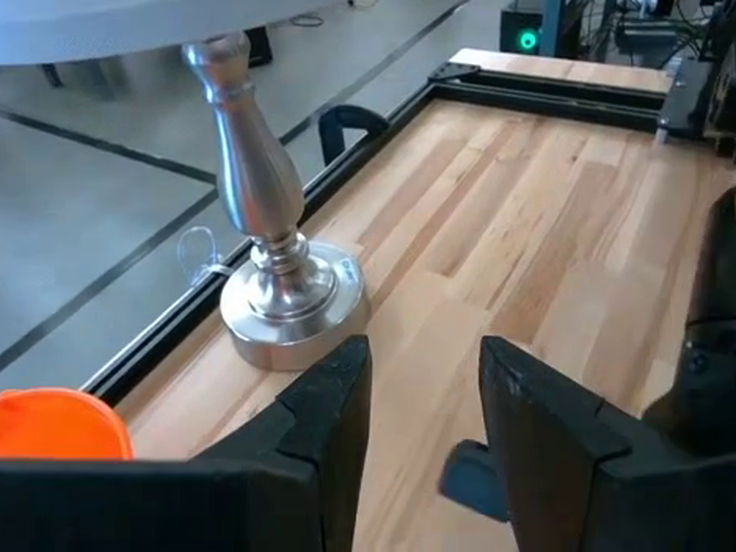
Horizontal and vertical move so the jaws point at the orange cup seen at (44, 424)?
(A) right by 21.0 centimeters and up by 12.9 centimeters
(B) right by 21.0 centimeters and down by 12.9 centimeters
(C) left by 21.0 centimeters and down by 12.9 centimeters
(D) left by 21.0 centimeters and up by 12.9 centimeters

C

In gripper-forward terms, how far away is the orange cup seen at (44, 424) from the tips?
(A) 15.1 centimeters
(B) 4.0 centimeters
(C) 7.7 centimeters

A

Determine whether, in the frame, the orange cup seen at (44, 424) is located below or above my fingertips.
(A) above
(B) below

B

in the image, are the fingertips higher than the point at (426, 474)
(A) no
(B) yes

B

